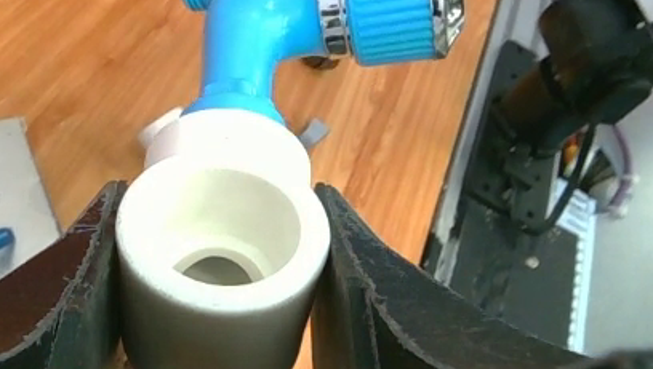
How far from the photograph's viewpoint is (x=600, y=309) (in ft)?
1.844

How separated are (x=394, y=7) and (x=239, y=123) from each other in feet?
0.208

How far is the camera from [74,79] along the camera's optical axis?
44.8 cm

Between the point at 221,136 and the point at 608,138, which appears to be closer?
the point at 221,136

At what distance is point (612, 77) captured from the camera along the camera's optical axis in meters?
0.504

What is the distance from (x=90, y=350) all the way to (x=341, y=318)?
0.117ft

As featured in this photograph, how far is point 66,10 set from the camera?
471mm

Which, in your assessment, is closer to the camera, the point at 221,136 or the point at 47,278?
the point at 47,278

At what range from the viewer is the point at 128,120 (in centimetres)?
45.2

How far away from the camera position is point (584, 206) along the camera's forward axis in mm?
606

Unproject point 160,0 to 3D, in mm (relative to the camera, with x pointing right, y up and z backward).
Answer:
(-129, 143, -516)

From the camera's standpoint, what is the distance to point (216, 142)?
0.133 meters

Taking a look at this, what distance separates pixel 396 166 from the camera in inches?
21.33

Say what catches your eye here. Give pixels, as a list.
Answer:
- white end fitting [221,278]

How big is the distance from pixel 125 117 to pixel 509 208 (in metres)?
0.300

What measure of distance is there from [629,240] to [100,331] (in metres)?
0.592

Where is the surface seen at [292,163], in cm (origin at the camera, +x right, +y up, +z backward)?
(-0.7, 0.4, -13.8)

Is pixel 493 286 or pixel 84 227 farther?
pixel 493 286
